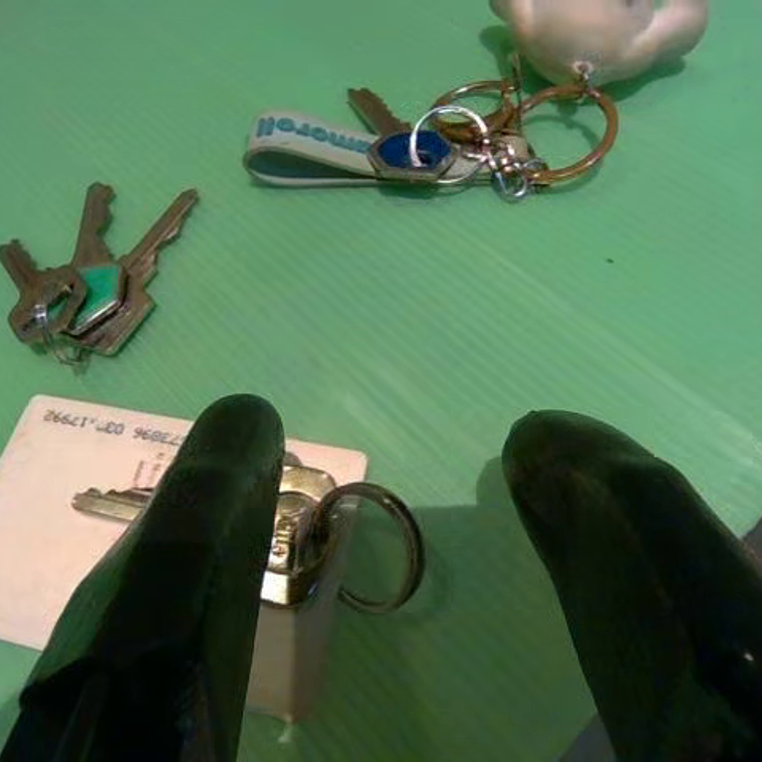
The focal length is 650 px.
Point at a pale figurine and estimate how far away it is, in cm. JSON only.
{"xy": [602, 24], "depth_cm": 15.2}
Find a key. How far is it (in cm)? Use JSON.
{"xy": [300, 532], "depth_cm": 11.7}
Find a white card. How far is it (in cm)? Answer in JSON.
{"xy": [32, 507], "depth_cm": 13.6}
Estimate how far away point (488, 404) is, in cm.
13.6
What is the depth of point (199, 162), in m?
0.180
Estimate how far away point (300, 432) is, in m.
0.138
